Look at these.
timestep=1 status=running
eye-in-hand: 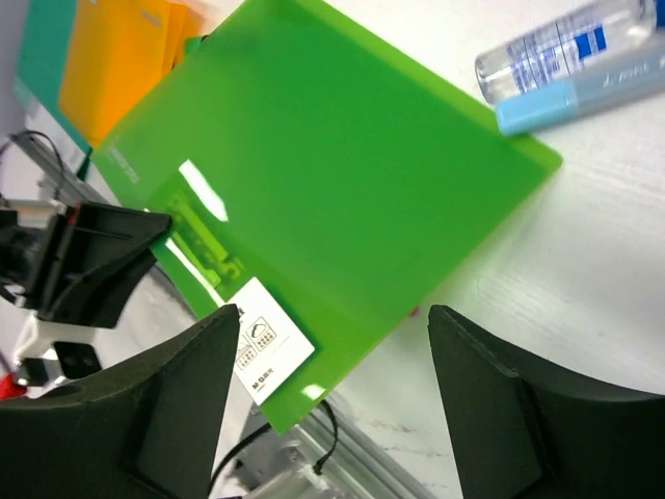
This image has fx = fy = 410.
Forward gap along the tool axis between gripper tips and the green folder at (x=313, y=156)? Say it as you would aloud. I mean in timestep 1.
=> sixteen centimetres
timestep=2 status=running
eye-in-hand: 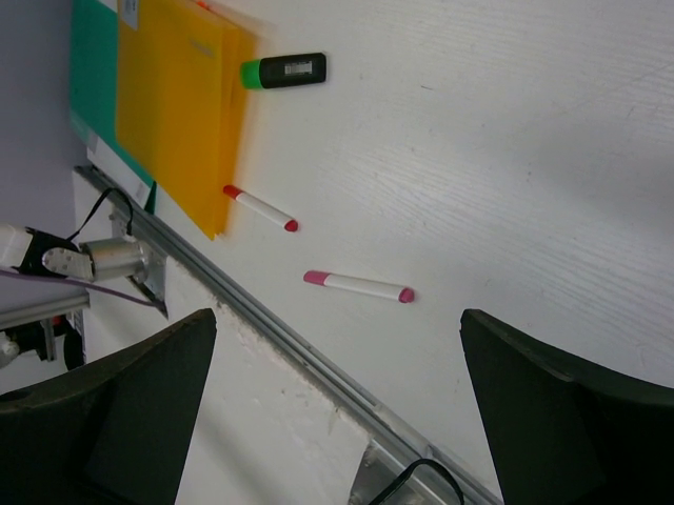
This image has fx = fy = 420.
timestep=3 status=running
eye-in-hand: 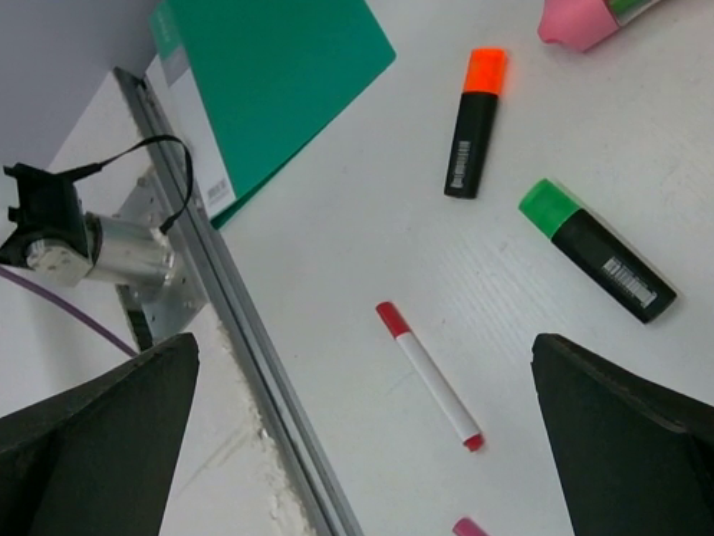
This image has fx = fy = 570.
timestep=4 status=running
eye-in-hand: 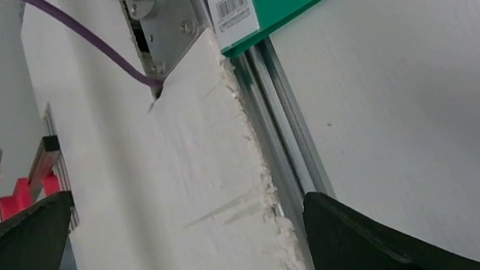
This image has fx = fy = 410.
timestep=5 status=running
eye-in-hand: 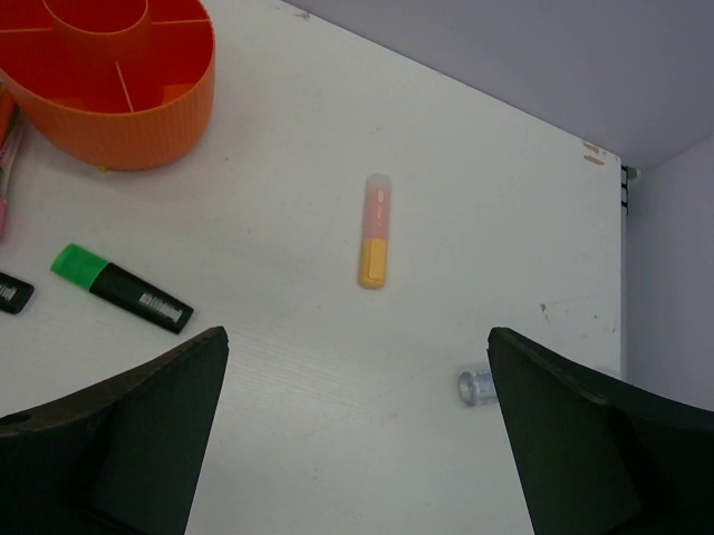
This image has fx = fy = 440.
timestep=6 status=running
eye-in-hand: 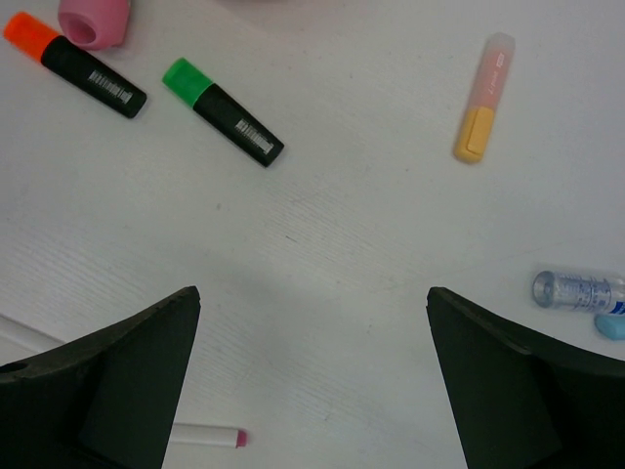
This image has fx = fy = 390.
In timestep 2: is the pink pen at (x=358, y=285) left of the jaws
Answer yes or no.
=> no
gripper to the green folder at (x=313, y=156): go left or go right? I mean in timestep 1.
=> left
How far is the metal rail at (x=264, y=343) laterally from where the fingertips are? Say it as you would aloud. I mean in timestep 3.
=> left by nine centimetres
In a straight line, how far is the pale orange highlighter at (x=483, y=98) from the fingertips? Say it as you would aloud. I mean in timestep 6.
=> twenty-seven centimetres
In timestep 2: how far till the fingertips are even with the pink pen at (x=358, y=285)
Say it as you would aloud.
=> fifteen centimetres
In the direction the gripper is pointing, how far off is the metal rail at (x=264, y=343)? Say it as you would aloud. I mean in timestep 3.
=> nineteen centimetres
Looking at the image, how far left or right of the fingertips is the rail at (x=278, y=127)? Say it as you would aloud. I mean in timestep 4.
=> right by six centimetres
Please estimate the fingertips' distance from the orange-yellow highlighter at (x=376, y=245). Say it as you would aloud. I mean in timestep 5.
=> twenty-seven centimetres
